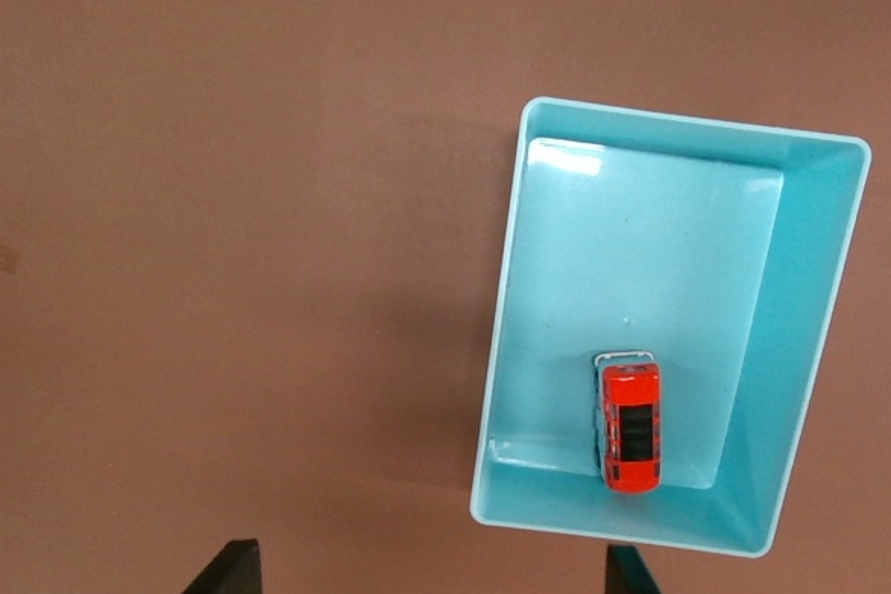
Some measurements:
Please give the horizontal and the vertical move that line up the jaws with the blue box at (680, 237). right by 19.0 centimeters; up by 11.2 centimeters
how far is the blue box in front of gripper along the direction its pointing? 35.5 centimeters
